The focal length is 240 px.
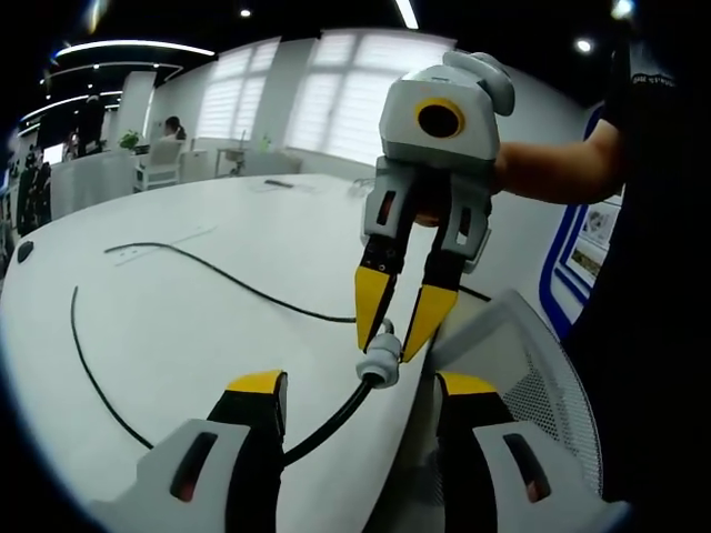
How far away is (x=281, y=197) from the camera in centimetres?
98.9

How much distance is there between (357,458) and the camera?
0.184 m

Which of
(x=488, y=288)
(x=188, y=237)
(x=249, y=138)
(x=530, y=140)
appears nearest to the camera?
(x=188, y=237)

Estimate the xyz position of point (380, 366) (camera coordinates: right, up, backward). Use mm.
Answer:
(11, -51, -115)

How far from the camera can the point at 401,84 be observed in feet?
0.326

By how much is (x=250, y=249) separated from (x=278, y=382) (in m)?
0.480

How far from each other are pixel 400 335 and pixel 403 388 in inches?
4.27

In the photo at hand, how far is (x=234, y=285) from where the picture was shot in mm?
376

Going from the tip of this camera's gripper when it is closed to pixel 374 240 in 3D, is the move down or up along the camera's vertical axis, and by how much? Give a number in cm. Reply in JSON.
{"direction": "up", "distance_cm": 7.7}

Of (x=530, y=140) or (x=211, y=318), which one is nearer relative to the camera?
(x=211, y=318)

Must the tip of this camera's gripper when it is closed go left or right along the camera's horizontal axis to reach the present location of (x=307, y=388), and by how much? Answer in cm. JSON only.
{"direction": "left", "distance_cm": 6.6}

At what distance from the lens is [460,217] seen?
14.0 cm

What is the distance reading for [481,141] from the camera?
109mm

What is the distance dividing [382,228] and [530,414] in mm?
231

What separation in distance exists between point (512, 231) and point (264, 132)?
3.346m

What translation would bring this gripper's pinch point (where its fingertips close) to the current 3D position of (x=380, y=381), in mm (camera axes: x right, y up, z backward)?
(8, -2, 0)

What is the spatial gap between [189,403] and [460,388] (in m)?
0.261

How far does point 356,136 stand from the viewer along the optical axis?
7.682 feet

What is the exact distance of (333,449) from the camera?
18.9cm

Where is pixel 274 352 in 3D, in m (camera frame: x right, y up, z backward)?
(-0.112, -0.111, -0.284)

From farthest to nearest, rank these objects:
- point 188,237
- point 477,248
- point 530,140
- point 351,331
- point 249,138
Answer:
point 249,138 > point 530,140 > point 188,237 > point 351,331 > point 477,248

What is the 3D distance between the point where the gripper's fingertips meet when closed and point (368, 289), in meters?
0.053

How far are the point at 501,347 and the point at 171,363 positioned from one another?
420 millimetres

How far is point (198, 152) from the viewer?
2.570 metres

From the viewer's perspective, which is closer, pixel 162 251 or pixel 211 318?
pixel 211 318

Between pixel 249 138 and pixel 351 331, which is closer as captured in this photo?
pixel 351 331

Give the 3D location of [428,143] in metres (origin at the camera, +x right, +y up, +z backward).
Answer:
(0.042, 0.077, -0.126)
